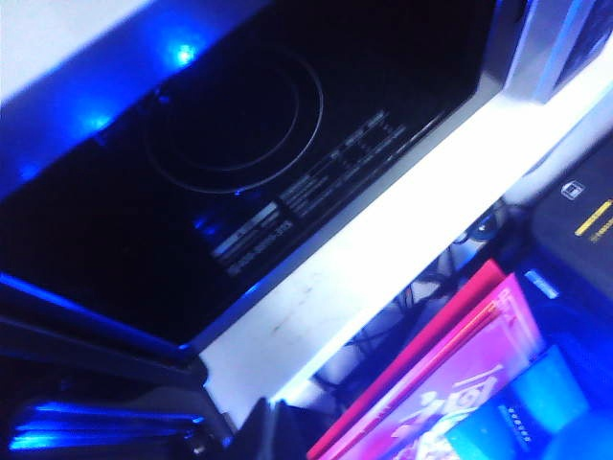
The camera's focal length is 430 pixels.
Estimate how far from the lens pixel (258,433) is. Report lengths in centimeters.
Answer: Around 8.3 centimeters.
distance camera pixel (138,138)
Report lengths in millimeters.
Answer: Around 383 millimeters.
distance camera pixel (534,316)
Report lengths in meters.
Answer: Around 0.708 meters.
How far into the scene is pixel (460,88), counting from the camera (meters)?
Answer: Around 0.353 meters.
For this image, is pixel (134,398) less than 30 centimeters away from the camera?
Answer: Yes.
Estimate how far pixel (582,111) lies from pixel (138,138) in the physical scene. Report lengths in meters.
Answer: Around 0.406 meters.
